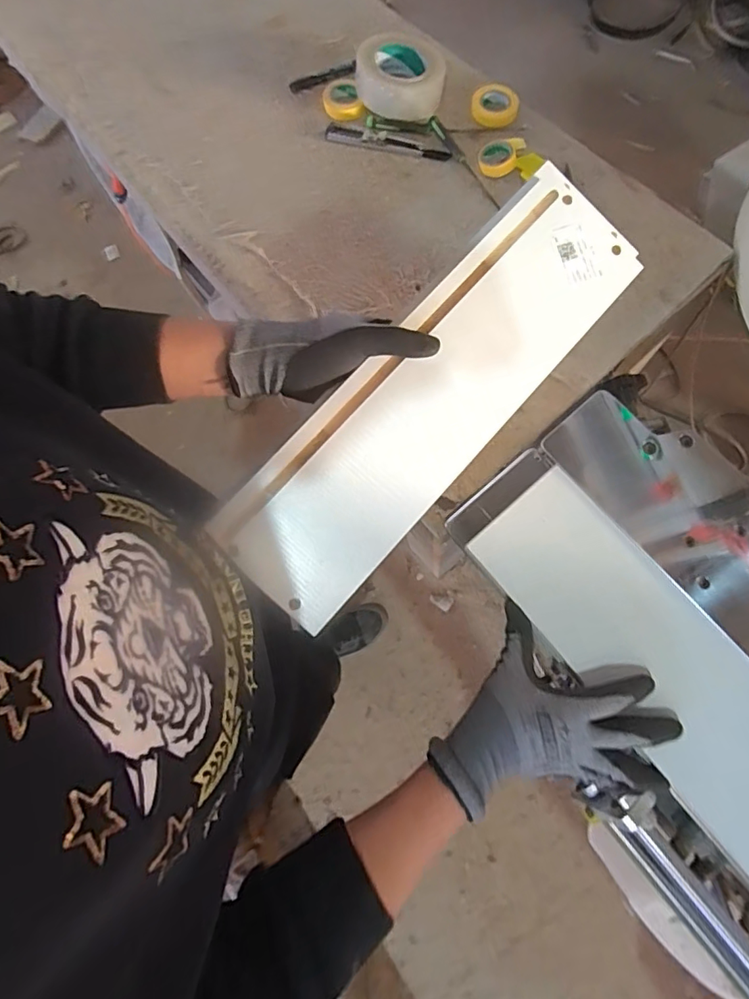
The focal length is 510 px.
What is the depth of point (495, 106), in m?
0.720
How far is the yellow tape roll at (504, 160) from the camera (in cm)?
69.8
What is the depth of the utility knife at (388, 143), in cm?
72.1
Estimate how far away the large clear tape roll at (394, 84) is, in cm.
73.6
